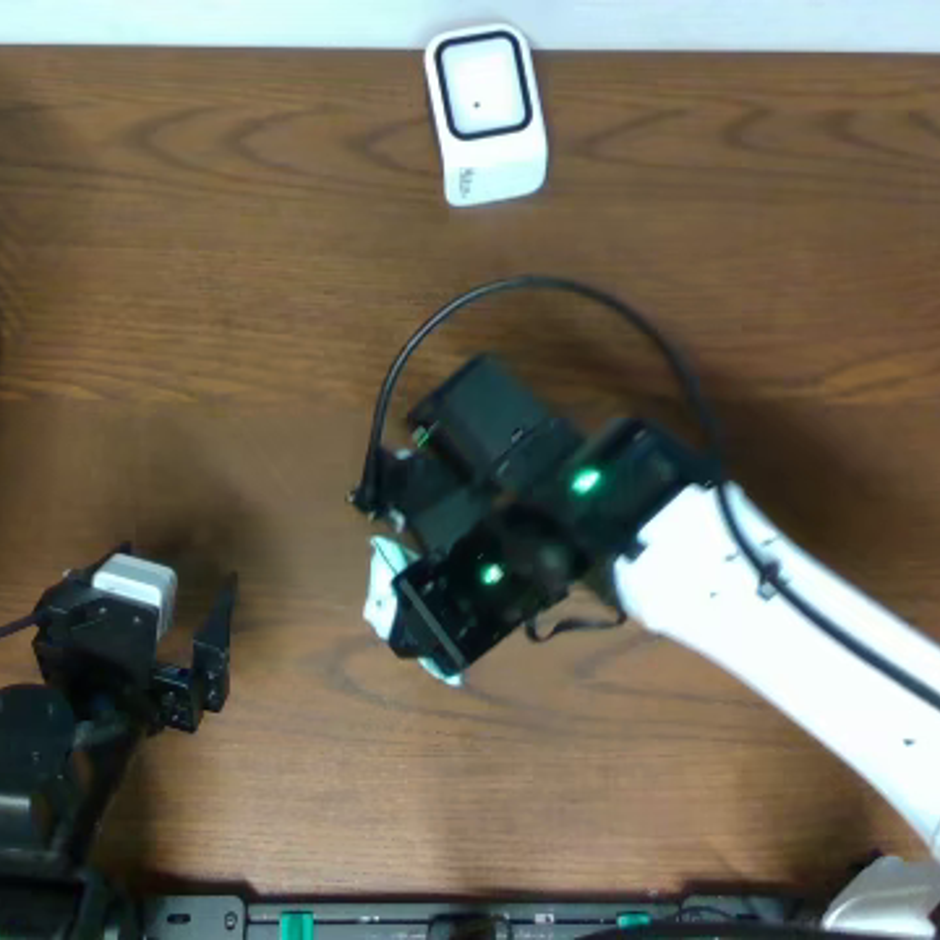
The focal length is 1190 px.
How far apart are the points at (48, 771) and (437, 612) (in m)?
0.220
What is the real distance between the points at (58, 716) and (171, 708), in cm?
12.8
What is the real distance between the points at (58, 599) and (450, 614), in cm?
24.3
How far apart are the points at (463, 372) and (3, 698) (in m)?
0.291
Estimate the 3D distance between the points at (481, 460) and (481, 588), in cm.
8.1
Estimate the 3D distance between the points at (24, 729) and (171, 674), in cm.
11.4
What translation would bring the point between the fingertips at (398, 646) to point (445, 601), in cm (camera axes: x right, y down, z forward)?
2.7, -3.9, -9.3
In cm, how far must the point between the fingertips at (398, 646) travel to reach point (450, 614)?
10.5
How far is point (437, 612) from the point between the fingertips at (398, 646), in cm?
10.7
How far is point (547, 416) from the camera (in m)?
0.601
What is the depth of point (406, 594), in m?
0.665
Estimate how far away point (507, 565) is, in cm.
63.8
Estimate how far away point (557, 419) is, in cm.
60.1
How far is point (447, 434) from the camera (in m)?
0.621
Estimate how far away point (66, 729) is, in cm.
60.9
